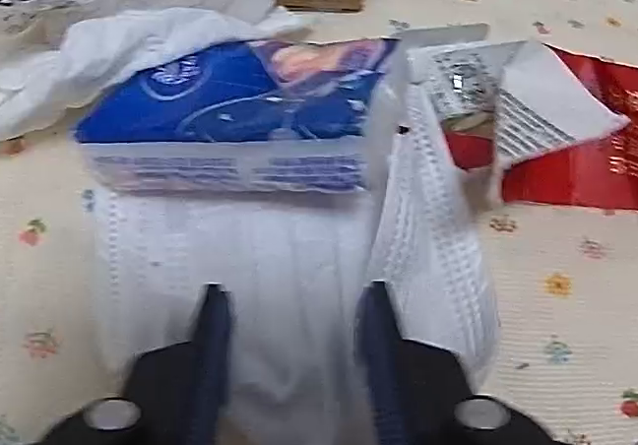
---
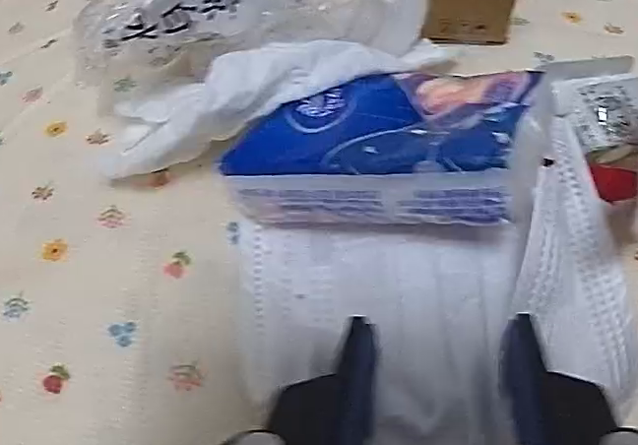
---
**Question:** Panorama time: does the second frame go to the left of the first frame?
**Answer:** Yes

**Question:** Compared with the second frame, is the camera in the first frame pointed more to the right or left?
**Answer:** Right

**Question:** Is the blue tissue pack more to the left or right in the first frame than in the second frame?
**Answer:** Left

